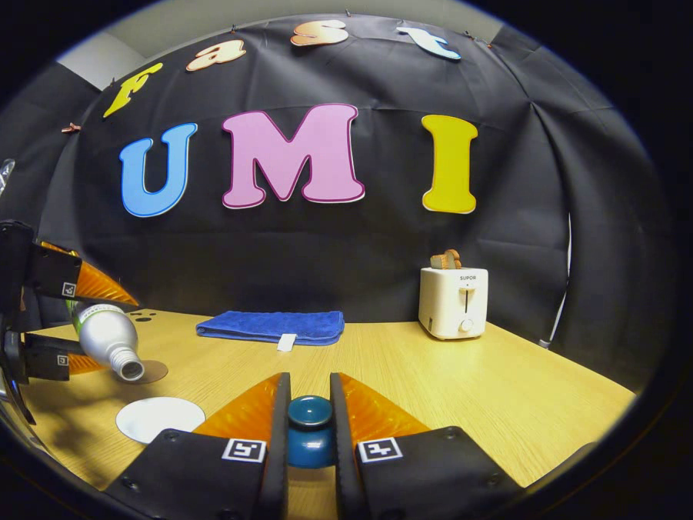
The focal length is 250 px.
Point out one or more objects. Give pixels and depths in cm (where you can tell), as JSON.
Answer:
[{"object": "bottle", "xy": [106, 335], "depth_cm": 14.7}, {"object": "cream toaster", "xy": [454, 301], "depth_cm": 44.8}, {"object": "wooden table", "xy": [508, 387]}, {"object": "open white teacup", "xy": [159, 418]}, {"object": "dark blue teacup lid", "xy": [309, 430], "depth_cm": 8.8}, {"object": "folded blue towel", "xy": [272, 325], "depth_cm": 57.3}]

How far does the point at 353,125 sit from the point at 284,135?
186mm

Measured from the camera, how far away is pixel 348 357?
42.4 cm

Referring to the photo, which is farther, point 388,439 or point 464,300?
point 464,300

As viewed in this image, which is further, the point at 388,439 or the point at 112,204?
the point at 112,204

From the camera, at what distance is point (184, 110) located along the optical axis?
0.543m

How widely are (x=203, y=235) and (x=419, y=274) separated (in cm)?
62.9

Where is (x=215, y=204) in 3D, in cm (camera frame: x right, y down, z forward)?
(-36.7, -18.7, 62.0)

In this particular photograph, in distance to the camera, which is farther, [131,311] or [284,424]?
[131,311]

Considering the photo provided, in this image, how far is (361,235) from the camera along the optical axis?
2.078 ft

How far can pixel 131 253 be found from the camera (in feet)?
2.066

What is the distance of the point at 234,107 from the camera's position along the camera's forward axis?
556 mm

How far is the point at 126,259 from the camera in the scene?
633 mm

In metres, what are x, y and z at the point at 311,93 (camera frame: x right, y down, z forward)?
(-0.074, -0.542, 0.552)

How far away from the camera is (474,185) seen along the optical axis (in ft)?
1.911

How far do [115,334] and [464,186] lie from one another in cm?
76.3

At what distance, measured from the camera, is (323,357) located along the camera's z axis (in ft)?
1.394

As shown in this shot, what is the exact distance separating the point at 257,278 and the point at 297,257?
0.139 meters
